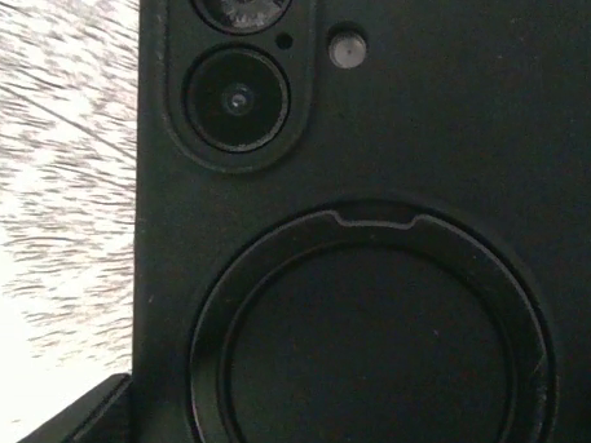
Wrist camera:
If you measured straight from the spot at column 10, row 39 to the spot at column 391, row 408 with a ruler, what would you get?
(A) 5.7 centimeters
(B) 2.8 centimeters
(C) 24.2 centimeters
(D) 11.8 centimeters
(D)
how far apart the spot at column 358, row 355 and the spot at column 193, row 154
(A) 2.2 centimeters
(B) 3.9 centimeters
(C) 1.2 centimeters
(B)
What's farther from the viewpoint: the spot at column 230, row 85 or the spot at column 10, row 39?
(A) the spot at column 10, row 39
(B) the spot at column 230, row 85
(A)
From the camera, how far is the spot at column 193, row 154?
(A) 8.5 centimeters
(B) 4.4 centimeters
(A)
Camera-to-spot at column 358, row 355 range?
(A) 8.4 centimeters
(B) 4.8 centimeters
(A)
Looking at this photo, what's the depth of the spot at column 400, row 230?
(A) 4.3 centimeters
(B) 8.1 centimeters
(B)
please estimate depth for the spot at column 145, row 72
(A) 8.5 centimeters
(B) 0.9 centimeters
(C) 4.0 centimeters
(D) 1.9 centimeters
(A)
Say the depth of the spot at column 391, row 408.
(A) 13.0 centimeters
(B) 8.4 centimeters
(B)
